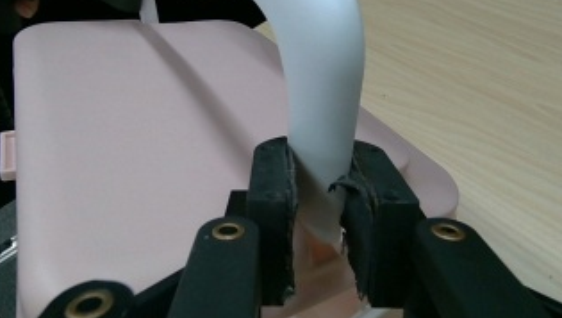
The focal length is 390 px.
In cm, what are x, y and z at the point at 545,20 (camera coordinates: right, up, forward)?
(29.5, 15.5, 42.3)

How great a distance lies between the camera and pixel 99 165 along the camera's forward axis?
14.2 cm

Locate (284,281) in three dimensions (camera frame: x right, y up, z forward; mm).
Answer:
(1, -24, 78)

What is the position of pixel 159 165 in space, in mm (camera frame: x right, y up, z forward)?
(-47, -2, 150)

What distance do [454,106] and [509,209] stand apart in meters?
0.12

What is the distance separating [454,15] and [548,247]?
0.31 metres

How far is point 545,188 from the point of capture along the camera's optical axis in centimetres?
30.1

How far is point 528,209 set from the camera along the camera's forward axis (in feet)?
0.96

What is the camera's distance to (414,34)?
1.533 feet

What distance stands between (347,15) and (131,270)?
0.252 ft

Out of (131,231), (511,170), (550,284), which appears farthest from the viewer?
(511,170)

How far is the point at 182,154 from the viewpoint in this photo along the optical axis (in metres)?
0.16

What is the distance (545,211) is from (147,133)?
289 millimetres

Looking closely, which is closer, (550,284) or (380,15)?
(550,284)

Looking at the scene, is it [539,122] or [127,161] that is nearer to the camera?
[127,161]

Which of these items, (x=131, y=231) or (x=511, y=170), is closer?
(x=131, y=231)

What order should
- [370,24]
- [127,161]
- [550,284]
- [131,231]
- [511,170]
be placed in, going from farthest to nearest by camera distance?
[370,24] > [511,170] > [550,284] > [127,161] > [131,231]

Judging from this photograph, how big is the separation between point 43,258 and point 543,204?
1.068ft

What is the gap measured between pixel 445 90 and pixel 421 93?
0.91 inches

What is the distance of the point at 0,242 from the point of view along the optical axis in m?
1.34

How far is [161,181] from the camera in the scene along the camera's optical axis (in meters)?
0.14

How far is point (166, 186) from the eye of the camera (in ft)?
0.45

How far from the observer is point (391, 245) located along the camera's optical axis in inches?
3.02
